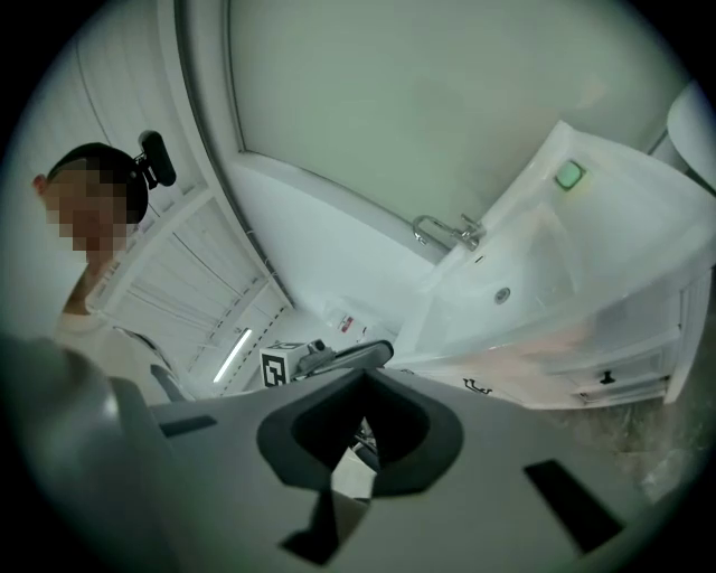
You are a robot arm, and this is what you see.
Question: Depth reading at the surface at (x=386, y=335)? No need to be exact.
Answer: 79 inches

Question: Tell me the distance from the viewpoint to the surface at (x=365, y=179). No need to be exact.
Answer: 32 inches

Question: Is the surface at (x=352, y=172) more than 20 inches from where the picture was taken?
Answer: yes

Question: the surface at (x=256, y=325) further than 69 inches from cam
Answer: yes

